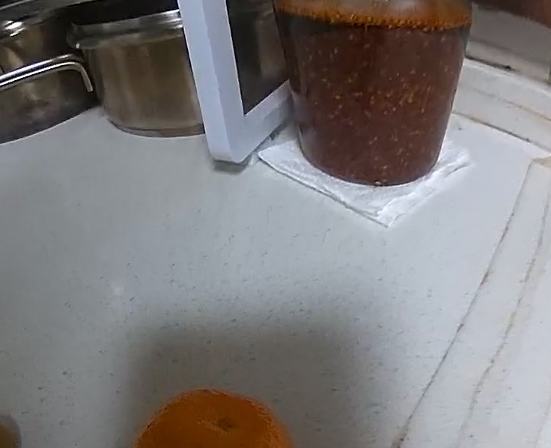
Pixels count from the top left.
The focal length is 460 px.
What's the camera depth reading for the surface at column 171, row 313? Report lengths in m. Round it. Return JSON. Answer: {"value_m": 0.20}
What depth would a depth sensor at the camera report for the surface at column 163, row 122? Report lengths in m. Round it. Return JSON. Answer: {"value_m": 0.32}
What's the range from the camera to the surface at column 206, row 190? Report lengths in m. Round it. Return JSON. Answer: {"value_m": 0.27}
